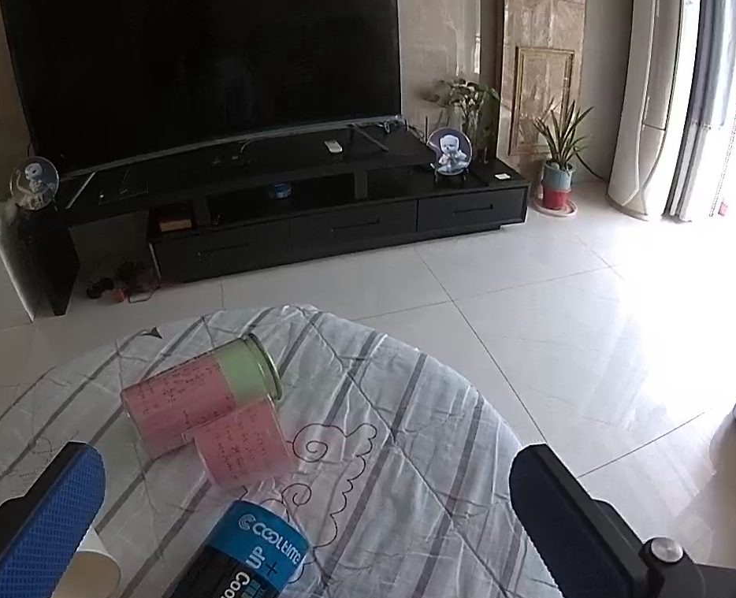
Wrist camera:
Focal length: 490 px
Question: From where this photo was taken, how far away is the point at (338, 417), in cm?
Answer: 44 cm

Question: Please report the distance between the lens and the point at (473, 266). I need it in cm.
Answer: 191 cm

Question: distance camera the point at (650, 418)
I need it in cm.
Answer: 130 cm

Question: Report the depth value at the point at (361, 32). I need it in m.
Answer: 1.63 m

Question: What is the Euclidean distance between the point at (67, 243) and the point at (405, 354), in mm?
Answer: 1916 mm

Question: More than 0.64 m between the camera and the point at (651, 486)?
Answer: yes

